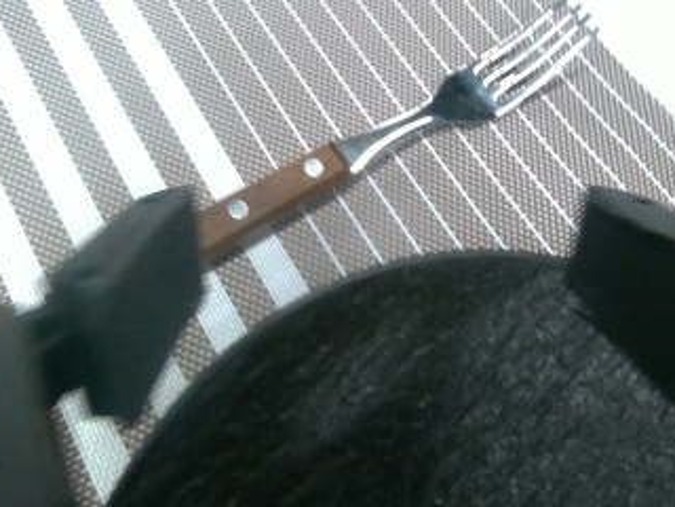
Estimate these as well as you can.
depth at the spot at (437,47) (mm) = 173
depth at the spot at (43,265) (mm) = 145
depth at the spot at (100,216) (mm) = 150
